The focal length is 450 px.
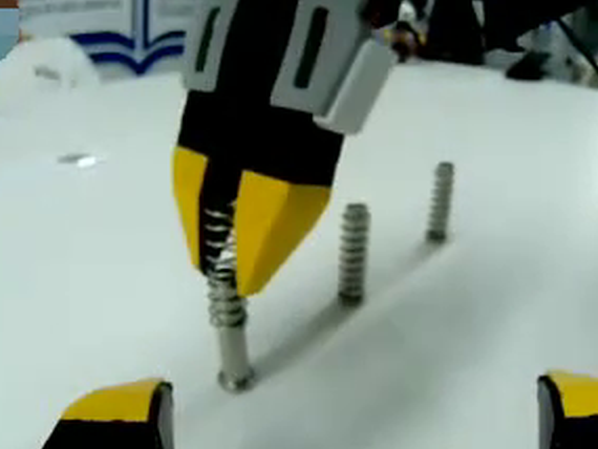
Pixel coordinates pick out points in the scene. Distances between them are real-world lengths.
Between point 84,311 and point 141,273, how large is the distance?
1.91 inches

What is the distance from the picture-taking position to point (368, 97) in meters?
0.131

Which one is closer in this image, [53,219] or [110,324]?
[110,324]

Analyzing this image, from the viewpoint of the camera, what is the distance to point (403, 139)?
0.558 m

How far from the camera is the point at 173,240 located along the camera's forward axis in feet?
1.017

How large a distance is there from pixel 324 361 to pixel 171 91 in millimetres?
789

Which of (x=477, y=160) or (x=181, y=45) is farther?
(x=181, y=45)

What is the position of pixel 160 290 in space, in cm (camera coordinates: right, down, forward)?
(-8.3, 4.0, 25.5)

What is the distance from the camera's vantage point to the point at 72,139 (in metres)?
0.536

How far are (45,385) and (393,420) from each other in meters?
0.159

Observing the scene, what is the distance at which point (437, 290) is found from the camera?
0.257 m

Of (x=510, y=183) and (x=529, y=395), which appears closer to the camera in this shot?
(x=529, y=395)

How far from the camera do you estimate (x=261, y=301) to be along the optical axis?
0.250 m

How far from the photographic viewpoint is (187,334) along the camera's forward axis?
0.221 metres

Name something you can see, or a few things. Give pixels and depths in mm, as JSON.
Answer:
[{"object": "small coil spring", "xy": [217, 233], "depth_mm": 167}, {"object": "bare pin", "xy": [229, 336], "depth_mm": 175}]

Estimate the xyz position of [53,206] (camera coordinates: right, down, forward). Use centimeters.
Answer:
(-21.6, -1.0, 34.8)

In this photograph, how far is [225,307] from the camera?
16.7 cm

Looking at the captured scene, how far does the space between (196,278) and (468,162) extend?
34.8 cm
